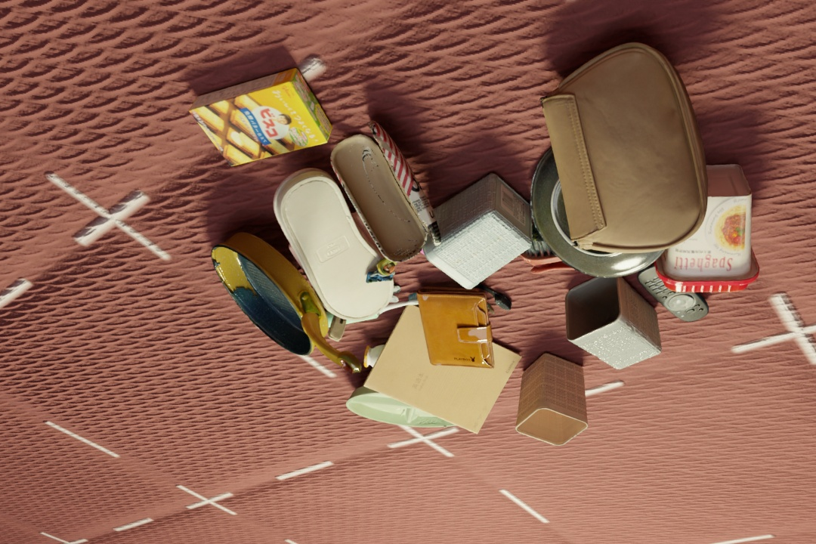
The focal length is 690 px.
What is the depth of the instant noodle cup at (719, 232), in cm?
81.4
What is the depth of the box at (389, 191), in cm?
81.3
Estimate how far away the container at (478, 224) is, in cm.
86.7
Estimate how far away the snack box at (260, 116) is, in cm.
80.8
